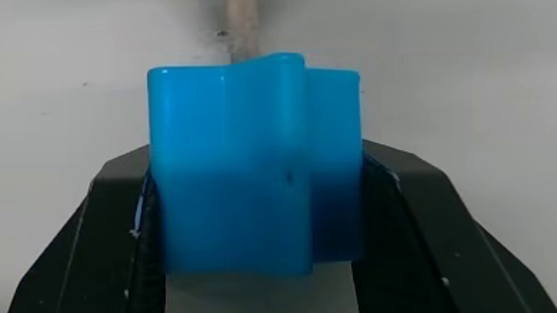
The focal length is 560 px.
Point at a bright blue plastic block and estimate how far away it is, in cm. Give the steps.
Location: (257, 150)
Edges: (252, 60), (262, 271)
Apparent size = √((262 - 252)² + (271 - 60)²) = 211 px
True size ≈ 2.8 cm
Depth = focal length · true size / apparent size = 560 · 2.8 / 211 = 7.4 cm
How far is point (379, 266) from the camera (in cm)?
7.6
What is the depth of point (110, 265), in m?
0.063
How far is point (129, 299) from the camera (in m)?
0.060
